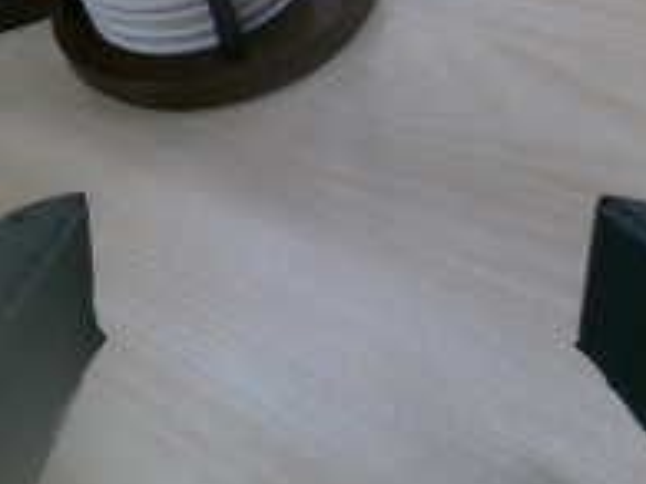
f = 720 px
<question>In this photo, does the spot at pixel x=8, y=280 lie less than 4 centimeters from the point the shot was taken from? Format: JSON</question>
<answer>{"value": false}</answer>
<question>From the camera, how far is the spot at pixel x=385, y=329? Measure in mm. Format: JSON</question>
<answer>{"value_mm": 158}</answer>
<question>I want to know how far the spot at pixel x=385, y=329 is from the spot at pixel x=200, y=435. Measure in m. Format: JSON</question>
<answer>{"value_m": 0.045}</answer>
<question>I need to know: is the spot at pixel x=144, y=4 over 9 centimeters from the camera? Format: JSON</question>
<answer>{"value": true}</answer>
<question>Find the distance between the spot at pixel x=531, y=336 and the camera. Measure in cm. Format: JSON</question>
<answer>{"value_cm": 15.2}</answer>
